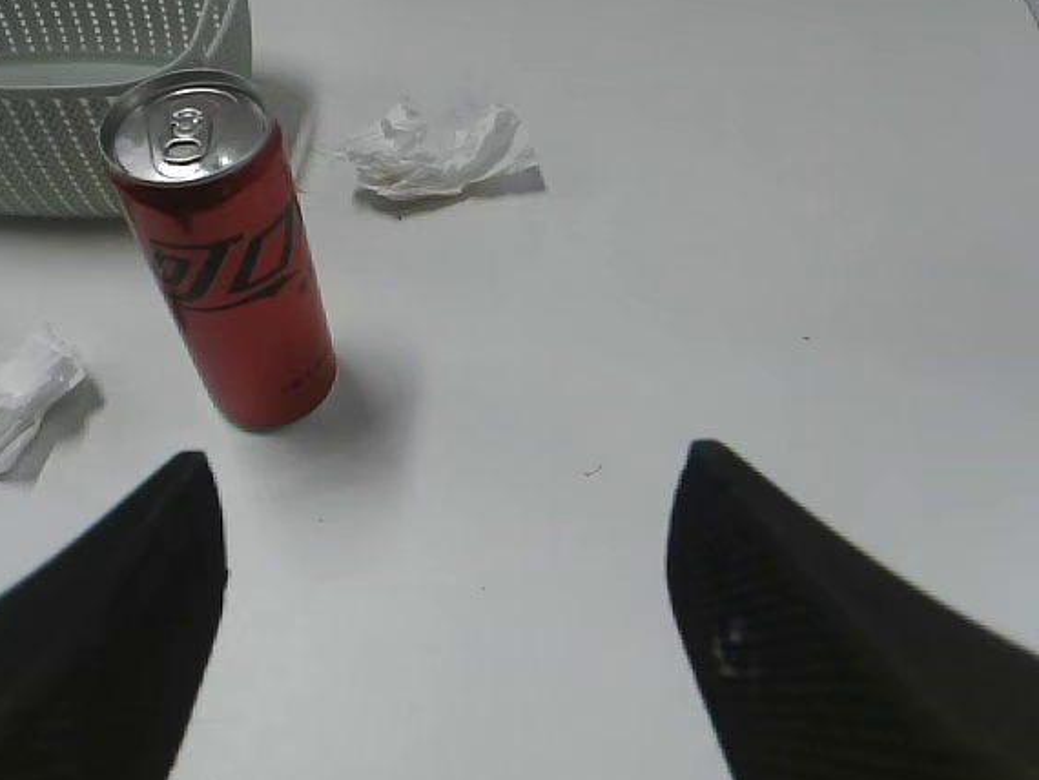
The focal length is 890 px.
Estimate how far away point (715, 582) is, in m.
0.10
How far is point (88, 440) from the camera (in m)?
0.39
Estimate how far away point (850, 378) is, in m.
0.39
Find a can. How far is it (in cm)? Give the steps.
Location: (194, 152)
Edge pixels: (155, 274), (302, 219)
Apparent size = sqrt((302 - 155)^2 + (274 - 219)^2) = 157 px
True size: about 5.3 cm
Depth = focal length * true size / apparent size = 890 * 5.3 / 157 = 30.0 cm
